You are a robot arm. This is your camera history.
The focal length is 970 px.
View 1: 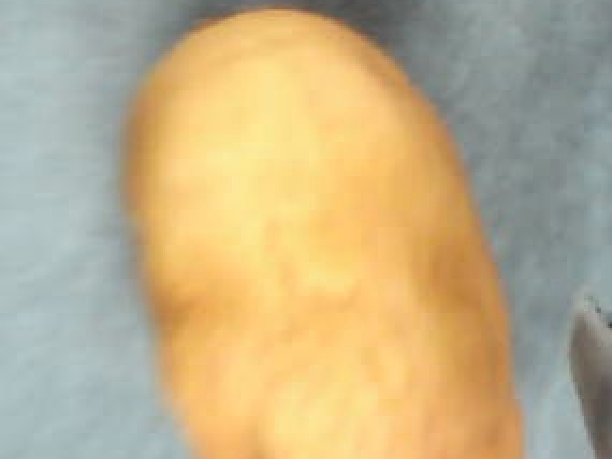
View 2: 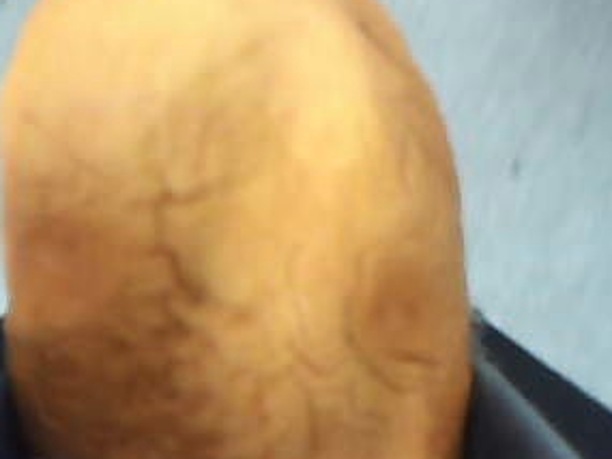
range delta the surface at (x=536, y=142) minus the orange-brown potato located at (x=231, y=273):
254 millimetres
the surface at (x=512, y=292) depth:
350 millimetres
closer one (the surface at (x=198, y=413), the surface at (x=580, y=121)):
the surface at (x=198, y=413)
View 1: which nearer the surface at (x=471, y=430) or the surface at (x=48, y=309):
the surface at (x=471, y=430)
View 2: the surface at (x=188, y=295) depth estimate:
90 millimetres
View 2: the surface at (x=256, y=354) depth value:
92 millimetres
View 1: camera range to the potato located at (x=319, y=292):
138 millimetres
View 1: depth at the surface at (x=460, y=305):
145 millimetres
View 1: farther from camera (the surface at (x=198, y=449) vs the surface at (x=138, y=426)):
the surface at (x=138, y=426)
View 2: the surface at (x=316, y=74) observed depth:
90 millimetres
